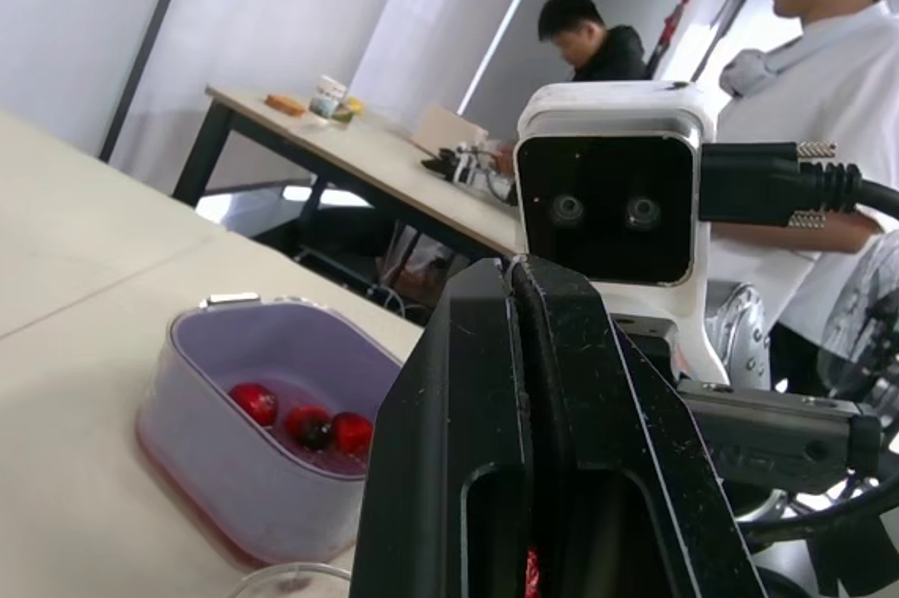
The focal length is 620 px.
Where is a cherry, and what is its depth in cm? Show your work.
Position in the image: (252, 397)
Edge pixels: (241, 385), (274, 418)
Size in pixels = sqrt((274 - 241)**2 + (418 - 385)**2) = 47 px
Physical size ~ 2.9 cm
Depth = focal length * physical size / size in pixels = 620 * 2.9 / 47 = 38.3 cm
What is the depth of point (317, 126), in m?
1.474
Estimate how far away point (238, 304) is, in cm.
36.8
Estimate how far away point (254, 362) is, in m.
0.395
